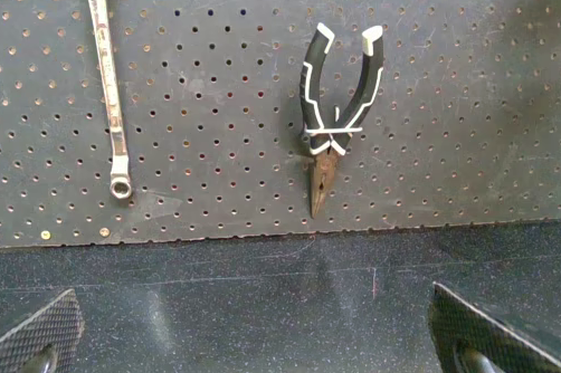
What lateral offset separates the wrench located at (108,84) from the gripper's fingertips? (in cm)
left: 12.1
gripper cam: up or down to line up with the wrench located at (108,84)?
up
